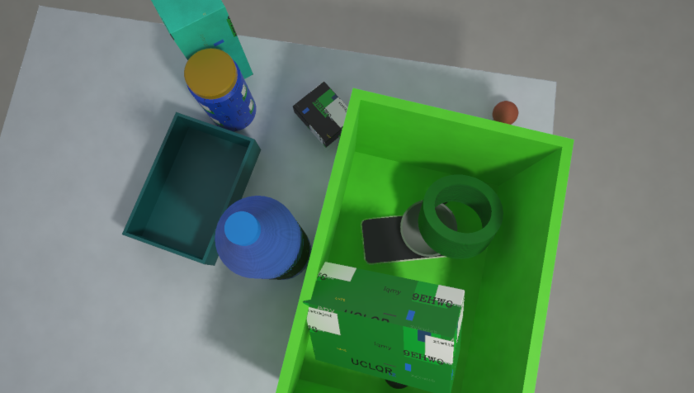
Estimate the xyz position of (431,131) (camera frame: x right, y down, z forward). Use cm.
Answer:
(10.6, -8.1, 58.5)

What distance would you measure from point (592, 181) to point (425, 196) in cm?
101.9

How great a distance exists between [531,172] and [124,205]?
60.5 centimetres

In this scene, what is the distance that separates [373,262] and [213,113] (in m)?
0.322

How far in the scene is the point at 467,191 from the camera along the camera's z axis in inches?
25.92

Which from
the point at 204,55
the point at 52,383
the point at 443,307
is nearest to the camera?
the point at 443,307

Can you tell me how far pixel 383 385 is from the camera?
2.261 feet

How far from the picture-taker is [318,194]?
74.3cm

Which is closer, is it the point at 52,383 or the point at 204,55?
the point at 204,55

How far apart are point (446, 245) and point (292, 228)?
0.749 feet

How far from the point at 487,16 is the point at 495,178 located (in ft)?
3.293

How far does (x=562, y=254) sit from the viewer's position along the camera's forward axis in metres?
1.382

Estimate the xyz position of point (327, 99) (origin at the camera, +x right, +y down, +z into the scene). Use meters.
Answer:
(-0.031, -0.153, 0.741)

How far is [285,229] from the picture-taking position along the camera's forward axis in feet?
1.574

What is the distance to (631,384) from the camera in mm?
1319

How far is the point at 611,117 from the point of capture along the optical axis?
1.462 m

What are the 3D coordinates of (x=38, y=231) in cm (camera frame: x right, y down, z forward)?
(-47.7, 5.4, 72.6)

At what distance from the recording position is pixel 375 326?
477 millimetres

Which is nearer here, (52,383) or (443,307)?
(443,307)

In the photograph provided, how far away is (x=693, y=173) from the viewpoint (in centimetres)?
143.3

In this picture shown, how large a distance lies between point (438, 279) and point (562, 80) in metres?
1.059

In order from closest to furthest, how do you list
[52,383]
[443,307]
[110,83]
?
[443,307], [52,383], [110,83]
